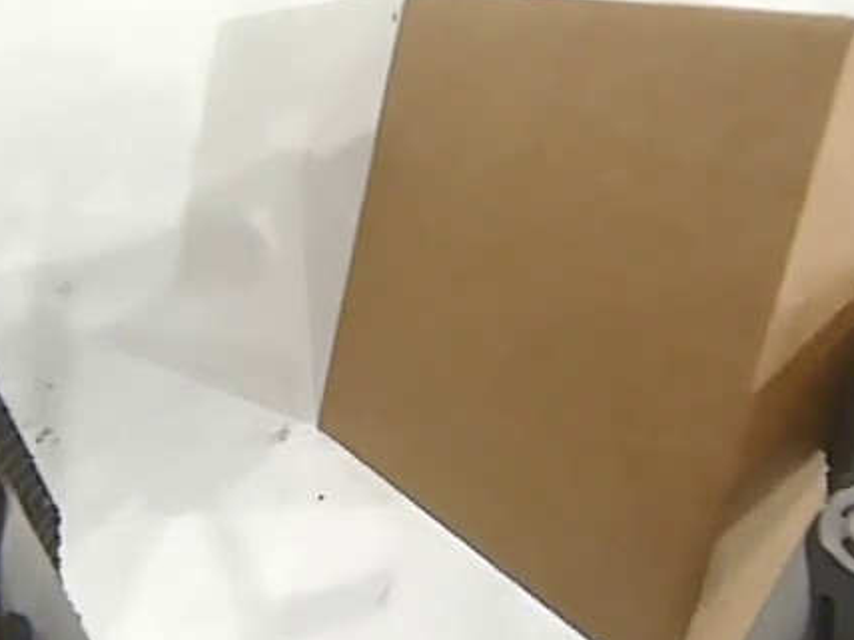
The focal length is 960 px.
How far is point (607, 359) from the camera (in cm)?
12.0
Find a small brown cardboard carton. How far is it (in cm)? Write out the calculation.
Pixel: (635, 236)
Endpoints: (559, 614), (829, 19)
Span in pixels = √((829 - 559)² + (614 - 19)²) = 653 px
Real span ≈ 8.1 cm
Distance = focal length · real span / span in pixels = 960 · 8.1 / 653 = 11.9 cm
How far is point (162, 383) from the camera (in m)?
0.152
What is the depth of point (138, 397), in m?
0.151
